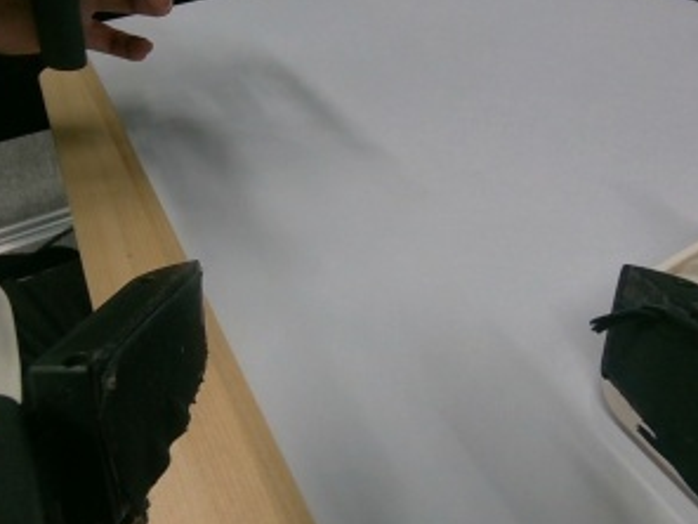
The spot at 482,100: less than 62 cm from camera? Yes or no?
yes
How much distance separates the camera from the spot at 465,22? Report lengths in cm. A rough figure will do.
47 cm
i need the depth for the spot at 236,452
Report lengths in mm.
217 mm
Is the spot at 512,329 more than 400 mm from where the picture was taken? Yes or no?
no
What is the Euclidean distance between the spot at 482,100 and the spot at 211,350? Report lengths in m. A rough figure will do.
0.26 m
